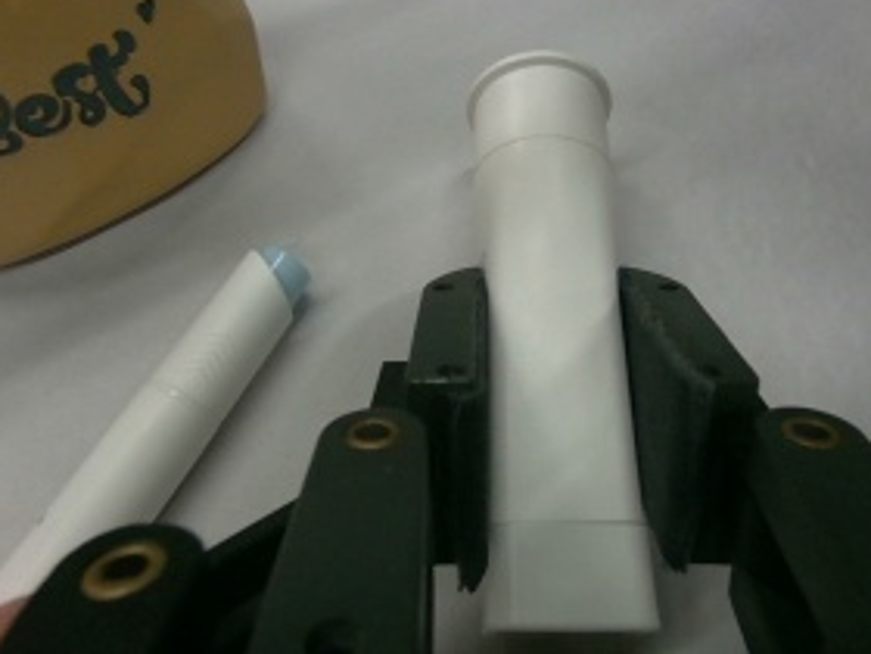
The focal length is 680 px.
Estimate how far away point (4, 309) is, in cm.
12.0
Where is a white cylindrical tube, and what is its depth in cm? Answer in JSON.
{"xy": [570, 583], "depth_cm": 7.0}
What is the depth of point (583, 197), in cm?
9.3
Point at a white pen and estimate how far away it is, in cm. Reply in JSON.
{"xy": [125, 481], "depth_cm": 9.4}
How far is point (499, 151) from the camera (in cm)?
9.8
